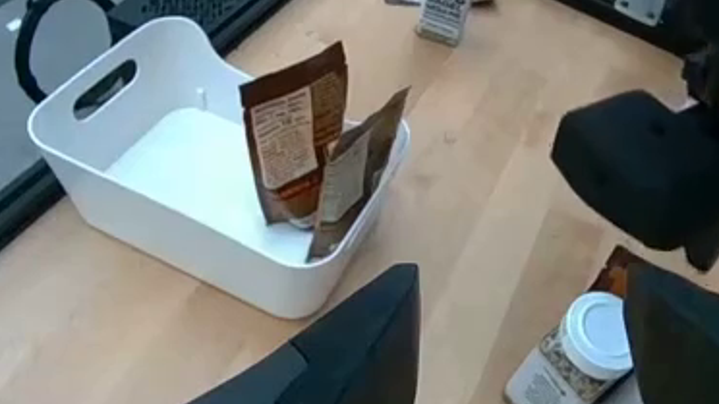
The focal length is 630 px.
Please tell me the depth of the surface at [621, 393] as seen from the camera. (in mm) 327 mm.
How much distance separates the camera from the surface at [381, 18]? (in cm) 60.8 cm.
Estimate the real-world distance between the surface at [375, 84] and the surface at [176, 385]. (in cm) 29.4 cm.
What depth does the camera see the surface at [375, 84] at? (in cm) 55.2 cm.
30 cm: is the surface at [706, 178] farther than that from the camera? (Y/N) N.
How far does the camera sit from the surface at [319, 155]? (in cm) 40.2 cm.
